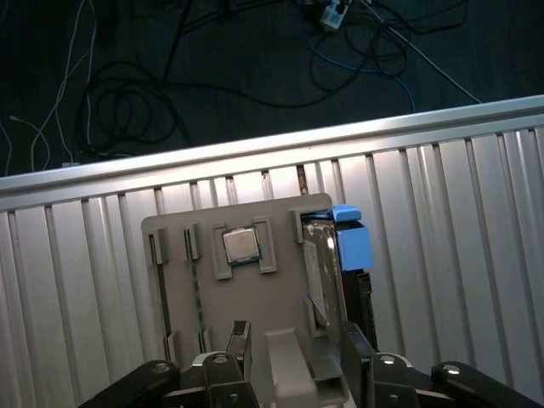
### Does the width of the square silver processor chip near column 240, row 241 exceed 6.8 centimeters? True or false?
False

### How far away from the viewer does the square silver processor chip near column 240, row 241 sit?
0.350 meters

